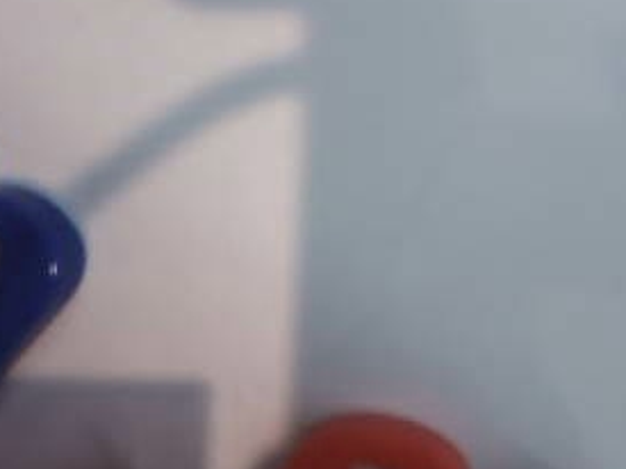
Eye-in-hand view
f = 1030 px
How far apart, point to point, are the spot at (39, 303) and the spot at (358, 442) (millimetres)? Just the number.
34

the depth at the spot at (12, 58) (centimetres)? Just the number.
11

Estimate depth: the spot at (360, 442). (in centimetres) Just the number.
10

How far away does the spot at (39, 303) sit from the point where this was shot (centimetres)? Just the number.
11

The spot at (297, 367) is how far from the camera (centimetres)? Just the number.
11

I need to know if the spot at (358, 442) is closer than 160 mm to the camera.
yes

